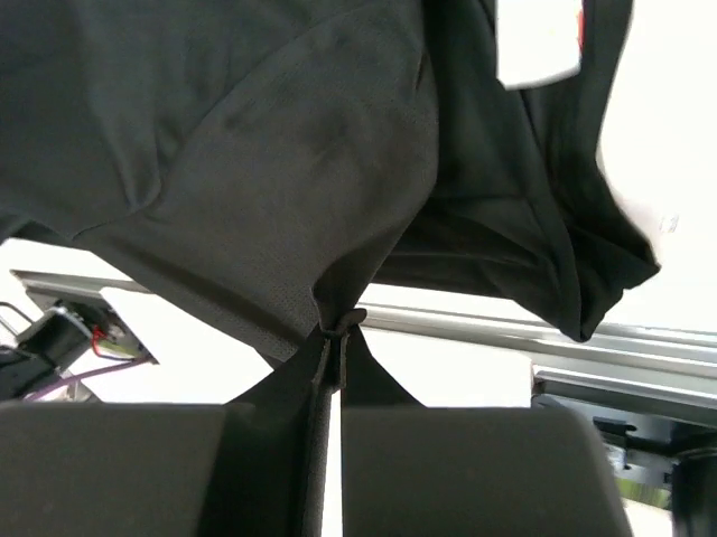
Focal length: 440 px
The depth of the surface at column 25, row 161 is 27.3 cm.
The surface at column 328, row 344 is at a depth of 11.4 cm.
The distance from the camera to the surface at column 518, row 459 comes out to 3.1 cm.
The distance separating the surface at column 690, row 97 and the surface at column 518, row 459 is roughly 14.9 cm.
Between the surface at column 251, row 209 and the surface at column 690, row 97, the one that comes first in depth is the surface at column 690, row 97.
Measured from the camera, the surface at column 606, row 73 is 13.4 cm away.
